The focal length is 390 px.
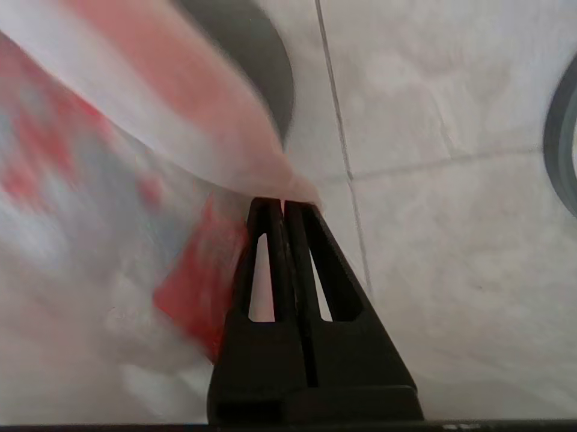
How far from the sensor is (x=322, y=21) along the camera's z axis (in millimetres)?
300

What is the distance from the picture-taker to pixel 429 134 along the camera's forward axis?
0.335m

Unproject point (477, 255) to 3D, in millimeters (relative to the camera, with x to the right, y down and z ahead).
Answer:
(181, 39, 390)

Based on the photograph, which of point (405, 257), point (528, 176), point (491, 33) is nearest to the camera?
point (491, 33)

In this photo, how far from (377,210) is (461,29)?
16.2cm

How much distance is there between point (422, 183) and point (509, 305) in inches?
6.69

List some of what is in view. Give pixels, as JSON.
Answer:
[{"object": "grey hoop", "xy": [565, 162]}, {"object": "new bag", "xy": [46, 180]}, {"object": "bin", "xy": [251, 53]}]

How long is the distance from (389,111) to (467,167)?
0.084m

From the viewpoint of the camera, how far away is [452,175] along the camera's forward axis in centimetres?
35.1

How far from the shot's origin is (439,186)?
0.358 meters

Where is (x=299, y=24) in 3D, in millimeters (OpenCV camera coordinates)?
(8, -150, 304)

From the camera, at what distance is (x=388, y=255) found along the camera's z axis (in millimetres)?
402

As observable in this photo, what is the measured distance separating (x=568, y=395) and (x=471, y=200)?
28.2 cm

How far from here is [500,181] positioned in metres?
0.350

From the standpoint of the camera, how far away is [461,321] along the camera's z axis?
0.433 meters

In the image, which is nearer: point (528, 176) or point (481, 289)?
point (528, 176)

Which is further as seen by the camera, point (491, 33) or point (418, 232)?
point (418, 232)

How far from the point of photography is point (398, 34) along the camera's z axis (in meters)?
0.298
